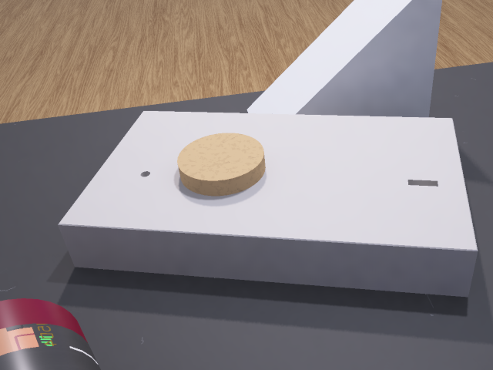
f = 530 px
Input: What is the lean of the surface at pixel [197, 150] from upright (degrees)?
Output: 90°
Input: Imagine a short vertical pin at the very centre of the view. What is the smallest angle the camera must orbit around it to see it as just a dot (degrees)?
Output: 54°
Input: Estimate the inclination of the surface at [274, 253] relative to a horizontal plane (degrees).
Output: 90°
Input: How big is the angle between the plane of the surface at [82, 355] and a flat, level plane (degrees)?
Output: 61°
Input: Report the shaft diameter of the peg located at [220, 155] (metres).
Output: 0.049m
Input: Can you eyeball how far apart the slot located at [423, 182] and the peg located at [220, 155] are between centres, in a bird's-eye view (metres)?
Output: 0.112m
